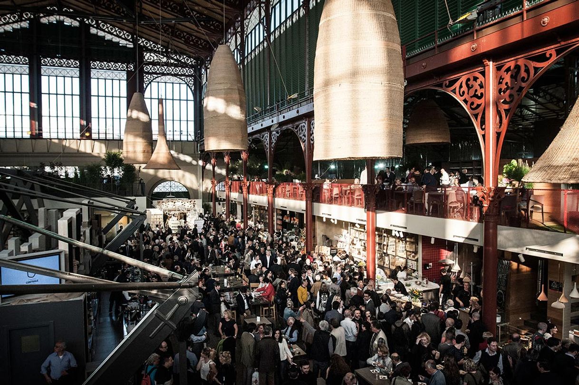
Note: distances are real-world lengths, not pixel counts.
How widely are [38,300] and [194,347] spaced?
8.30ft

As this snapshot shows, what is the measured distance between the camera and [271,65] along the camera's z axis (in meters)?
20.8

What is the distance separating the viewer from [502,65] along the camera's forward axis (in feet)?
25.4

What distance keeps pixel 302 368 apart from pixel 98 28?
32.8 m

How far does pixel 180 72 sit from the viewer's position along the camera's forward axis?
3403cm

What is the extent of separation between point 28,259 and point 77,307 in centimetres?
105

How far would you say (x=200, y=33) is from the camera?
2834 centimetres

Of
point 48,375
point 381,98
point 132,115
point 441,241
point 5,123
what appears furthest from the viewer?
point 5,123

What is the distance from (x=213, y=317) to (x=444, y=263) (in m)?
7.97

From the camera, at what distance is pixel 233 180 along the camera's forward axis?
29.8 m

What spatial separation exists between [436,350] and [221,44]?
527cm

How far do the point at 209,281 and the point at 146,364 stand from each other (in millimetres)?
3479

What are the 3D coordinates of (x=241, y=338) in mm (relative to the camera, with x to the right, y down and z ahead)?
(-758, 2314, 6430)

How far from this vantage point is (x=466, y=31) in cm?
812

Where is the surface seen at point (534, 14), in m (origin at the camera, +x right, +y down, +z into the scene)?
(4.07, -2.95, 6.75)

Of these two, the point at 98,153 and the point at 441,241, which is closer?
the point at 441,241

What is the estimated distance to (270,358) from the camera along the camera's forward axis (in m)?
6.20

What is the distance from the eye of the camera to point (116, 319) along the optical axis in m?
10.7

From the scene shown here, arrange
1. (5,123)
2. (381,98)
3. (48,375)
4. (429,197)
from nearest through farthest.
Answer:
(381,98) < (48,375) < (429,197) < (5,123)

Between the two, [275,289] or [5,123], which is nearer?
[275,289]

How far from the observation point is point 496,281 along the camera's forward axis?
8.01m

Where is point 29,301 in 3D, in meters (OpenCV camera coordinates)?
(-3.83, 1.61, 5.98)

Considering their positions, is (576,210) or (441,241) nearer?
(576,210)
